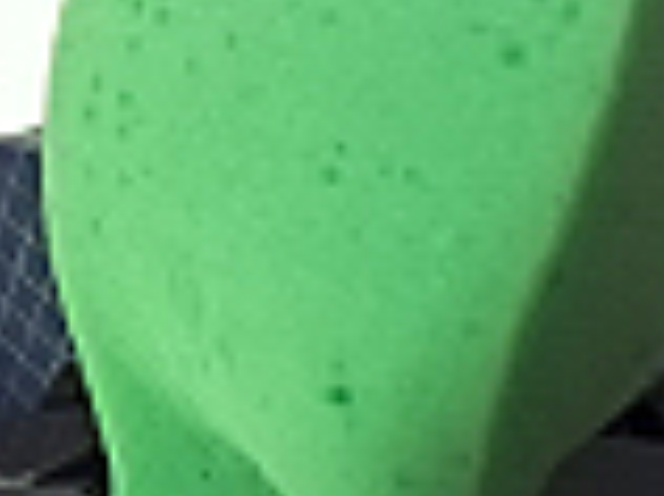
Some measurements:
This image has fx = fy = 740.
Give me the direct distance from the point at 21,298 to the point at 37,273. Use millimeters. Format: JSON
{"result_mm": 51}
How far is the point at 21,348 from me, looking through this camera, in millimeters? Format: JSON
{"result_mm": 929}
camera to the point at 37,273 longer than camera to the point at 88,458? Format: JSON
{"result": true}
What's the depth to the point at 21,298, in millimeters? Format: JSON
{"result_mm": 911}
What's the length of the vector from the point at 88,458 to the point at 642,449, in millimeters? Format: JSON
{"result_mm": 403}
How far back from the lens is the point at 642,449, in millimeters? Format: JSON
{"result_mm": 473}
